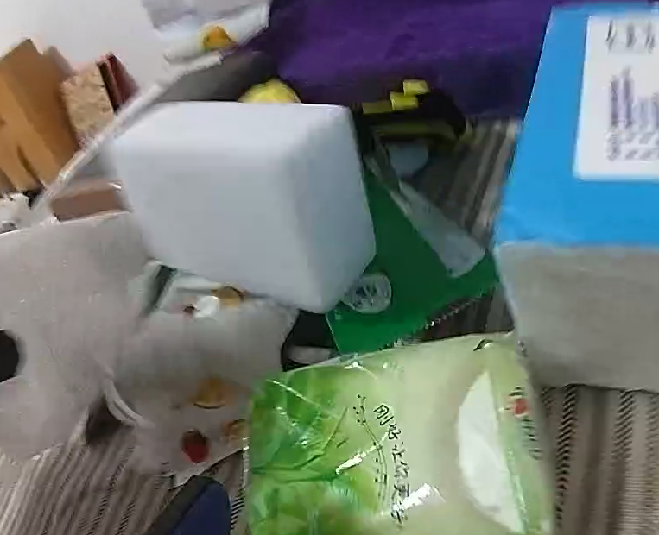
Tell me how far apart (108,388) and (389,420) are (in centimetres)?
10.8

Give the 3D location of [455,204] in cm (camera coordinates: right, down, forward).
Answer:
(5.1, -2.7, 21.5)

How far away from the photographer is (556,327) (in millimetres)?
115

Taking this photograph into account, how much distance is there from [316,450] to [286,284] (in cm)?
4.8

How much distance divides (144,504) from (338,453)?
9.7cm

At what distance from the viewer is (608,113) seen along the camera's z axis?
0.403ft

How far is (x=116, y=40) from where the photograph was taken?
82.9cm

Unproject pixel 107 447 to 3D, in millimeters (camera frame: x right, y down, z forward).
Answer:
(-96, 70, 200)

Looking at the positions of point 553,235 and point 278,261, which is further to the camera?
point 278,261

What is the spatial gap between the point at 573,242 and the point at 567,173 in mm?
23

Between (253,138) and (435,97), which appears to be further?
(435,97)

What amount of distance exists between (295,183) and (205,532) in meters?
0.08

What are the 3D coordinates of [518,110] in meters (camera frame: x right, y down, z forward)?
(0.088, -0.078, 0.239)

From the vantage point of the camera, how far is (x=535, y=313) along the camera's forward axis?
4.53 inches

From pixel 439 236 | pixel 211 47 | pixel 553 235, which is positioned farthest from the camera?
pixel 211 47

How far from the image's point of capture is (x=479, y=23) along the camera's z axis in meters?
0.34

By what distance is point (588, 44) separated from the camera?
0.519 ft

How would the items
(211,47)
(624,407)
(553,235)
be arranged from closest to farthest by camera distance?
1. (553,235)
2. (624,407)
3. (211,47)

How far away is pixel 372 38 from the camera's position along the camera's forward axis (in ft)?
1.26

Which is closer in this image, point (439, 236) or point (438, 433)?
point (438, 433)

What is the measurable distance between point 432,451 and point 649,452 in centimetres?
6.0

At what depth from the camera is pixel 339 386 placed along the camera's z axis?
126mm

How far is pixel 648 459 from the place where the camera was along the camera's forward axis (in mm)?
113
